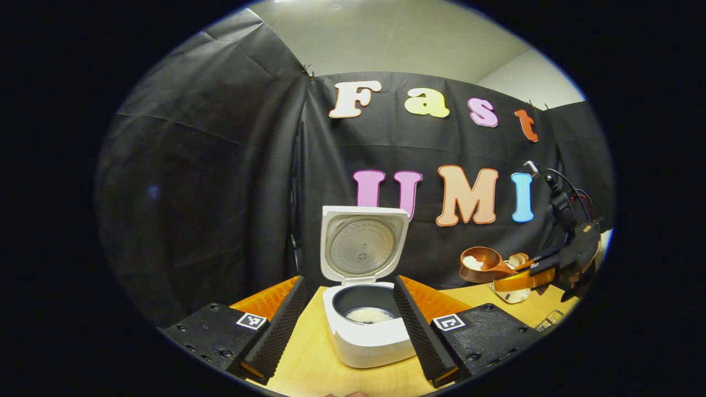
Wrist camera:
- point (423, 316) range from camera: 7 cm.
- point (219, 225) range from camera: 39 cm.
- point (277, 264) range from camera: 67 cm.
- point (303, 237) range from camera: 79 cm.
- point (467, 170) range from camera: 70 cm.
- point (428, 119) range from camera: 73 cm.
